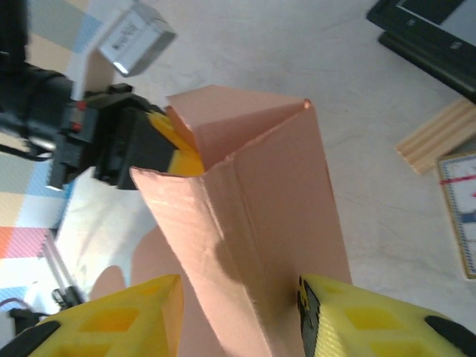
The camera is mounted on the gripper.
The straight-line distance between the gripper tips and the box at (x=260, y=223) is 2.7 centimeters.
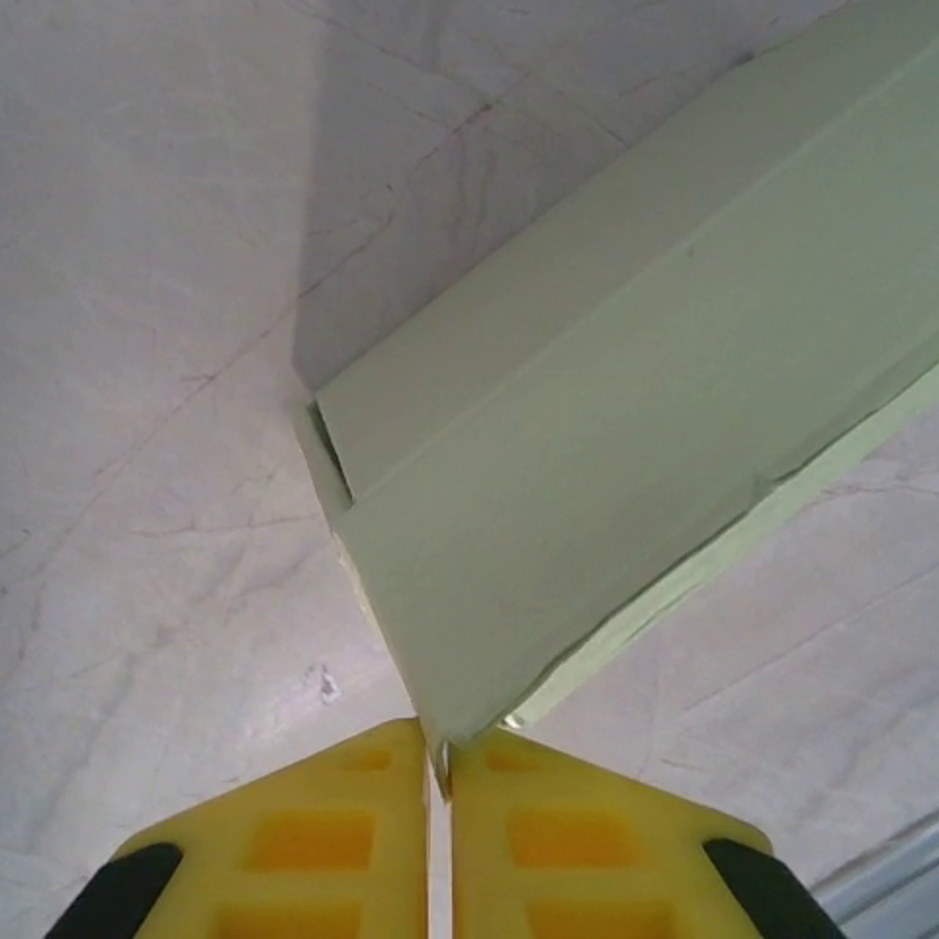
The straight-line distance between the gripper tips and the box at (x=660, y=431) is 4.8 centimeters.
